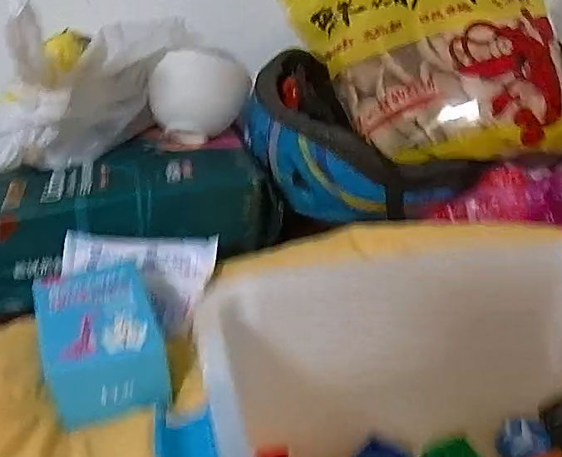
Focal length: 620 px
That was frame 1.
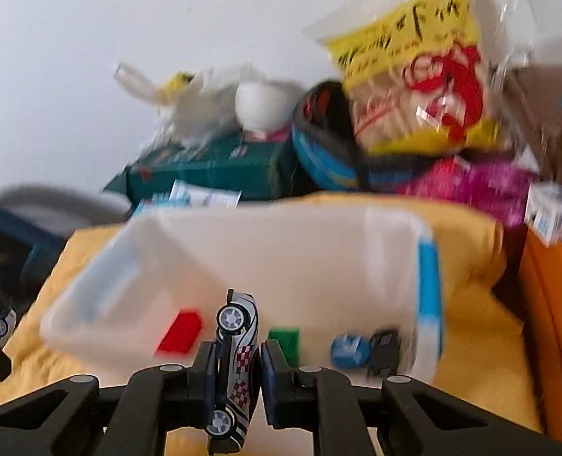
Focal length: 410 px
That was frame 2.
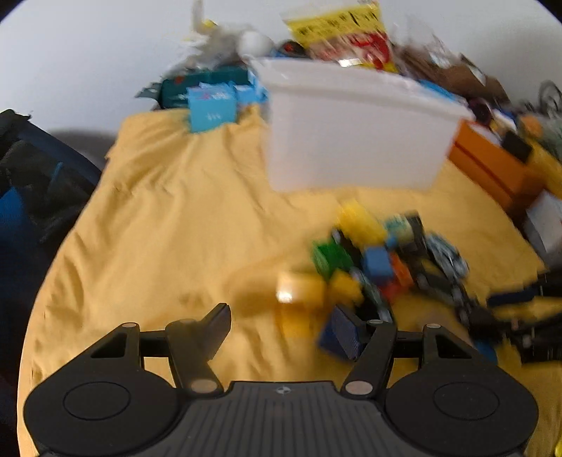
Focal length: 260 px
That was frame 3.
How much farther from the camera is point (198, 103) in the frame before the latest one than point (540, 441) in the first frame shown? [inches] 9 in.
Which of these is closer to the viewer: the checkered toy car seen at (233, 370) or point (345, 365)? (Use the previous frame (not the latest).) The checkered toy car seen at (233, 370).
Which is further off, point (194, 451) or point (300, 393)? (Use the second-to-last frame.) Point (194, 451).
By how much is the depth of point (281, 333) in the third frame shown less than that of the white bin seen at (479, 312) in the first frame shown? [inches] 7 in.
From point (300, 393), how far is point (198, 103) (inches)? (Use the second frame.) 23 in.
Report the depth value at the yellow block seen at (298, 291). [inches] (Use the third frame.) 7 in.
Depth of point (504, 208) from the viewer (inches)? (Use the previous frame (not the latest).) 17 in.
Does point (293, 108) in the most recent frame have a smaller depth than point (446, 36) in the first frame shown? Yep.
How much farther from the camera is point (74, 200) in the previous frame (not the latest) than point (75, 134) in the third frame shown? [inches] 14 in.
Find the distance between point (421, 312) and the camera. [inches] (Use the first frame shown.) 14 in.
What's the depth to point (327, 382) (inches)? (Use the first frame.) 14 in.
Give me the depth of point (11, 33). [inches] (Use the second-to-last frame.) 28 in.
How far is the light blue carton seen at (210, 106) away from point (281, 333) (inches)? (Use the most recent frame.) 15 in.
